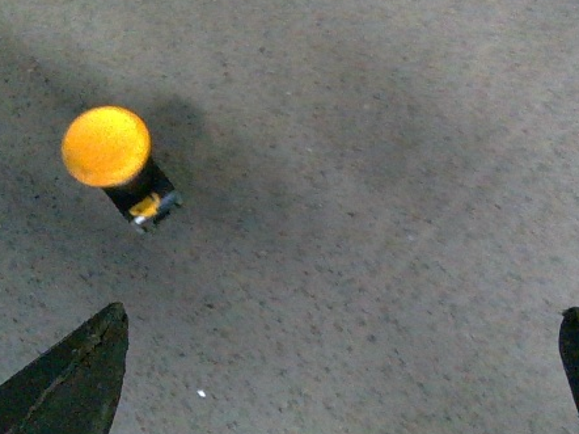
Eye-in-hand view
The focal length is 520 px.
The forward distance from the fingertips along the tool axis to the yellow button at column 108, row 139 is 12.9 cm.
Horizontally, the yellow button at column 108, row 139 is offset from the gripper to the left.
